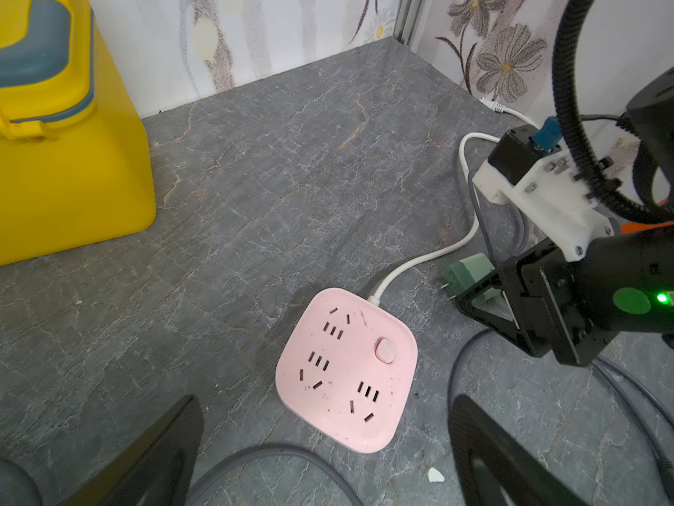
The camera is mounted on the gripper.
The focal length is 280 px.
camera depth of the pink power strip near 349,368 (cm): 21.6
the surface at 259,127 depth estimate (cm): 37.0
nearer to lens (the surface at 561,239 / the surface at 437,457): surface at 561,239
